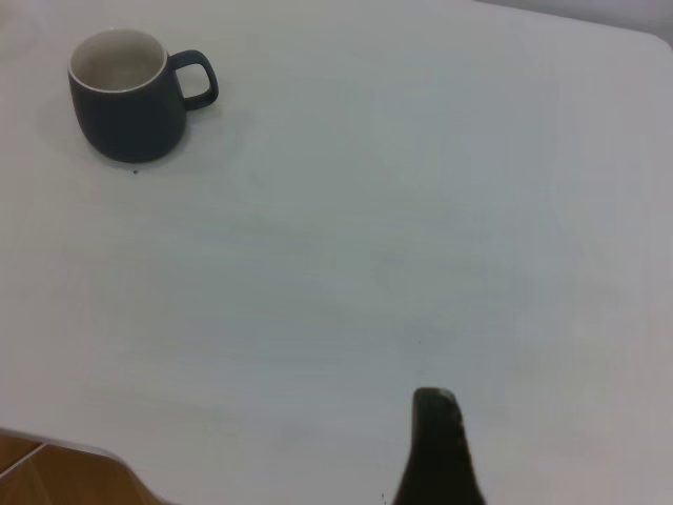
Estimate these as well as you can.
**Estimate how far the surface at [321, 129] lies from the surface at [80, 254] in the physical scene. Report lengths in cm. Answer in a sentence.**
That's roughly 25cm.

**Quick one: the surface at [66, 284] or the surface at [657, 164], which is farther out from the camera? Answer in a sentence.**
The surface at [657, 164] is the more distant one.

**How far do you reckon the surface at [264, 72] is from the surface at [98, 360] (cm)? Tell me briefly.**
Roughly 34cm.

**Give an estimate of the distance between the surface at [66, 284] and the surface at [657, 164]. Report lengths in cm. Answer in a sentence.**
It's about 55cm.

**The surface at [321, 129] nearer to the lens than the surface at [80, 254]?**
No.

